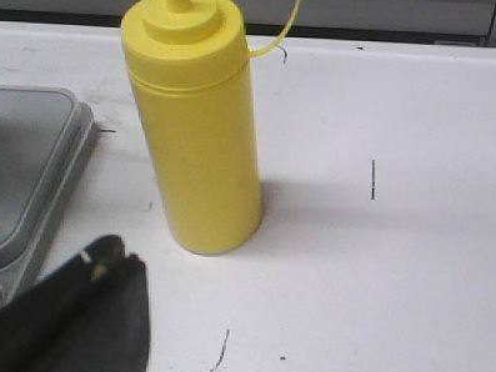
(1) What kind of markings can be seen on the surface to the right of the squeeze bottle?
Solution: There is a short, dark, roughly vertical line on it.
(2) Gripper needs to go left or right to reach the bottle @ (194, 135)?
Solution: left
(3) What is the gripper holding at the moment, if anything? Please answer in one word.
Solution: Nothing
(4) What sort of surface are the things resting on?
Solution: A flat white tabletop
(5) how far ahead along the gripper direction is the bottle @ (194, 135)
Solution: approximately 19.5 cm
